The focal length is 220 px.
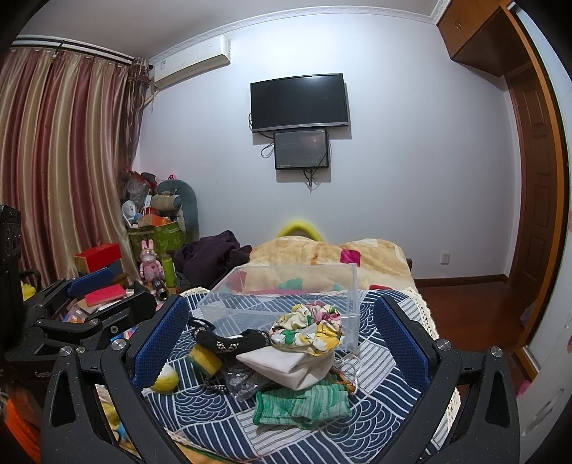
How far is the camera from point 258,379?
0.223 m

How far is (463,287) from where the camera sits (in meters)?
1.424

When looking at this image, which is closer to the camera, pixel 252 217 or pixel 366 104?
pixel 366 104

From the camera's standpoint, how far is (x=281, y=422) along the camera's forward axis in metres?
0.172

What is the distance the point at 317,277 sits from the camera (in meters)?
0.432

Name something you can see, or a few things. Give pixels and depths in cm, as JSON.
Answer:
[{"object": "green cloth", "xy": [304, 403], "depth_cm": 18.4}]

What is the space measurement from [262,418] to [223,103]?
6.583ft

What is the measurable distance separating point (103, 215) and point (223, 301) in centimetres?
171.7

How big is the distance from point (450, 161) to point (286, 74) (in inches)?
58.40

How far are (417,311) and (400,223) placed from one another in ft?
4.598

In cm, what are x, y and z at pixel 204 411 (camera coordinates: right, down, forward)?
(-9.4, 22.0, 20.3)

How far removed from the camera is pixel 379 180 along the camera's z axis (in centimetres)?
147.9

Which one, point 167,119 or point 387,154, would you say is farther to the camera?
point 167,119

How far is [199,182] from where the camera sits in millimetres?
1832

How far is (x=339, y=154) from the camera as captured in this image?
1.503m

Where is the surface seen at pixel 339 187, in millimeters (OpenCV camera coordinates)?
(450, -371, 1568)

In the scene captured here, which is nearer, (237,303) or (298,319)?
(298,319)

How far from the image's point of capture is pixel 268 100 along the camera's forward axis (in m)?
1.451
